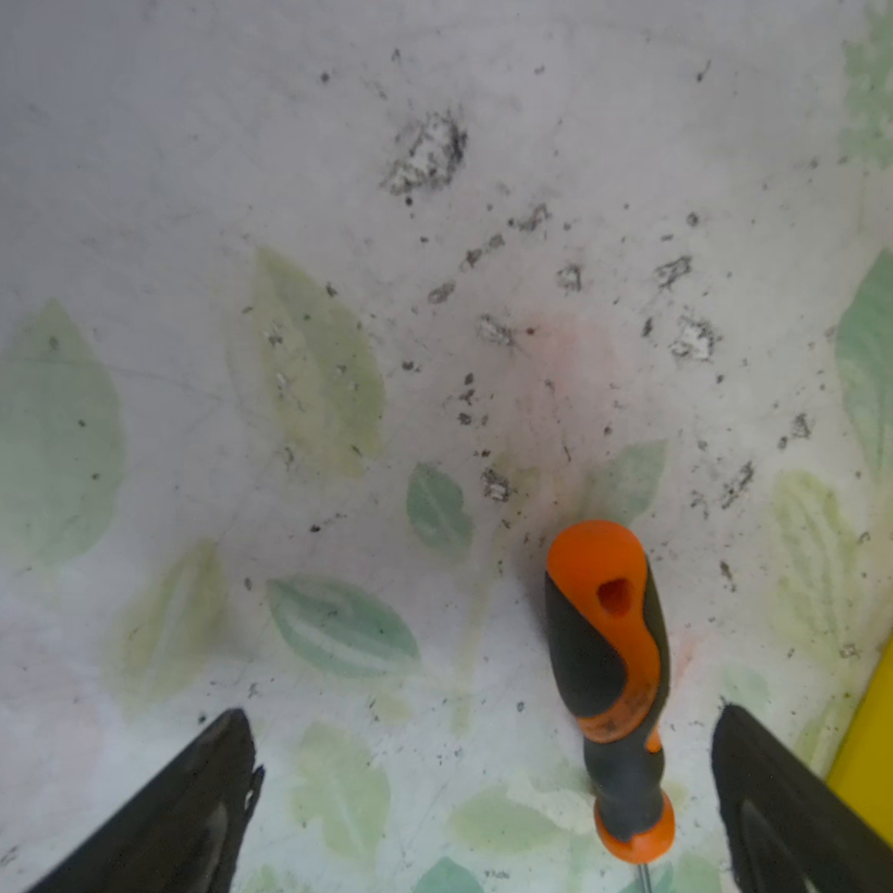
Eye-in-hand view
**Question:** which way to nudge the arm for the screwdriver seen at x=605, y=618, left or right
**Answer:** It's right for the screwdriver seen at x=605, y=618.

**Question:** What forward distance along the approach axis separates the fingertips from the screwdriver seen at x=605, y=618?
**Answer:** Looks like 0.015 m.

